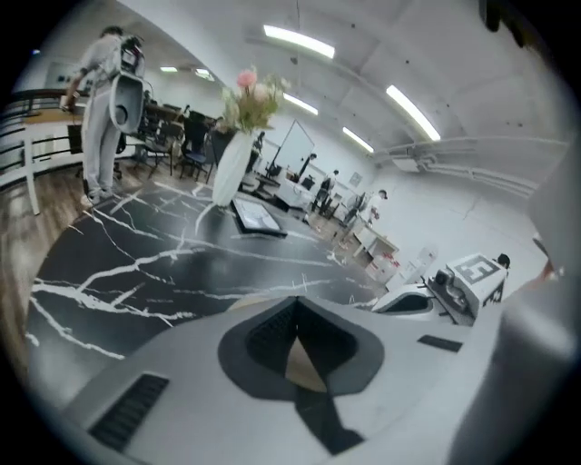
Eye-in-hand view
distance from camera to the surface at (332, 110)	11.7 feet
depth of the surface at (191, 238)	0.8 feet
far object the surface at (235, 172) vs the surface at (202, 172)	The surface at (202, 172)
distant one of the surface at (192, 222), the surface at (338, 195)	The surface at (338, 195)
